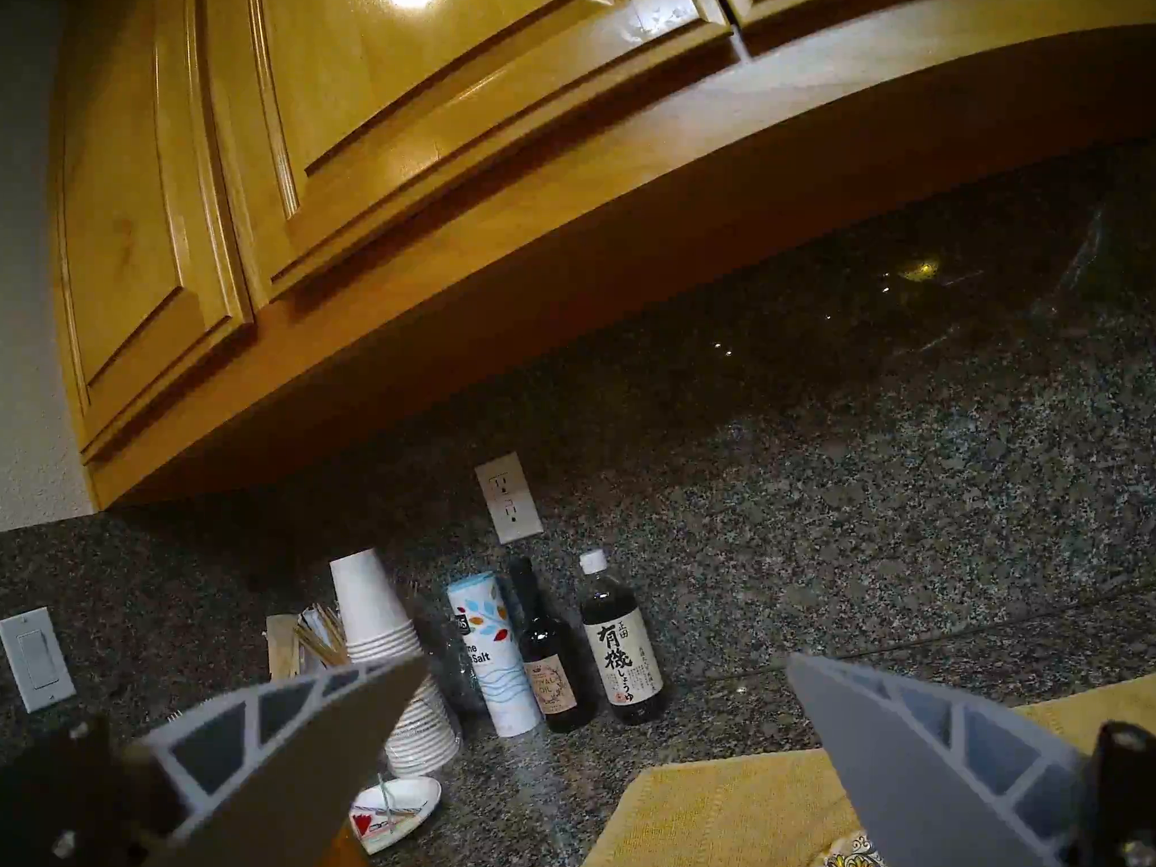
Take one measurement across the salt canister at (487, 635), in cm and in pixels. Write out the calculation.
Actual size ≈ 21.2 cm
Edges: (467, 578), (523, 732)
Apparent size = √((523 − 467)² + (732 − 578)²) = 164 px
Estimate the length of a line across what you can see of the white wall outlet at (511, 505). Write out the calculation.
Actual size ≈ 11.0 cm
Edges: (495, 459), (522, 537)
Apparent size = √((522 − 495)² + (537 − 459)²) = 83 px
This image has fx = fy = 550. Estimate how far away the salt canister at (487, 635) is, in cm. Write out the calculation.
Depth = focal length × actual size / apparent size = 550 × 21.2 / 164 = 71.1 cm
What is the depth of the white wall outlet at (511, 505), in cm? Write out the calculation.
Depth = focal length × actual size / apparent size = 550 × 11.0 / 83 = 72.9 cm
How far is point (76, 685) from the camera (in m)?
0.561
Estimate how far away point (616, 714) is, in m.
0.639
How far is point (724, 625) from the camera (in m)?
0.664
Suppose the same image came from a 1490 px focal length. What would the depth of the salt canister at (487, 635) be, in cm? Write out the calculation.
Depth = focal length × actual size / apparent size = 1490 × 21.2 / 164 = 192.6 cm
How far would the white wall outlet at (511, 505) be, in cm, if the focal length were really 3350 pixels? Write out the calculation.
Depth = focal length × actual size / apparent size = 3350 × 11.0 / 83 = 444.0 cm
